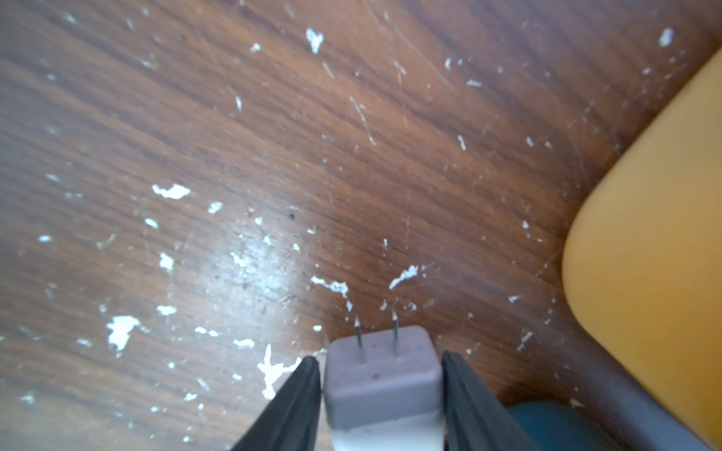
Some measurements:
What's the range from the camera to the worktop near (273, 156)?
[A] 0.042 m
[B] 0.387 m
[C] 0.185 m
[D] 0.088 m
D
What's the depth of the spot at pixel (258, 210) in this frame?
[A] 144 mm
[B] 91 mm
B
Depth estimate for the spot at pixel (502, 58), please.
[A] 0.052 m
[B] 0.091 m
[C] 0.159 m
B
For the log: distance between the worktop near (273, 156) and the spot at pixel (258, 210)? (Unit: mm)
19 mm
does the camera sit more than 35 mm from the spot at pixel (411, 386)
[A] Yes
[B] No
A
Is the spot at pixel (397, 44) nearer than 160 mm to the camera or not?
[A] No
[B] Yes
B
